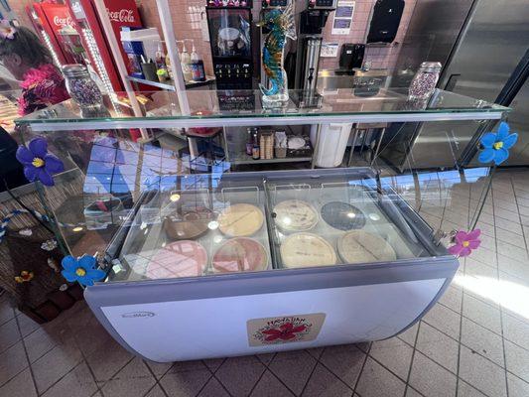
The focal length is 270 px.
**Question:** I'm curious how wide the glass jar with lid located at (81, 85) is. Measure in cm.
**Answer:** For the glass jar with lid located at (81, 85), the width is 7.6 centimetres.

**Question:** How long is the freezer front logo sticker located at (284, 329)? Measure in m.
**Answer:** The length of the freezer front logo sticker located at (284, 329) is about 0.270 metres.

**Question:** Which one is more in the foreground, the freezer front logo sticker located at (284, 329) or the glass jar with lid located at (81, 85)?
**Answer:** The nearer to the camera, of the freezer front logo sticker located at (284, 329) and the glass jar with lid located at (81, 85), is the glass jar with lid.

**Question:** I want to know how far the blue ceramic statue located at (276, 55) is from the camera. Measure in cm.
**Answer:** In this image, the depth of the blue ceramic statue located at (276, 55) is roughly 81.1 centimetres.

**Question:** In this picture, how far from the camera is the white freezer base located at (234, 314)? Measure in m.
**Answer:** From where the picture was taken, the white freezer base located at (234, 314) is about 0.867 metres away.

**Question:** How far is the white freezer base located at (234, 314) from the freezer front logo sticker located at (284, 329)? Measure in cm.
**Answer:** The white freezer base located at (234, 314) and the freezer front logo sticker located at (284, 329) sit about 21.9 centimetres from each other.

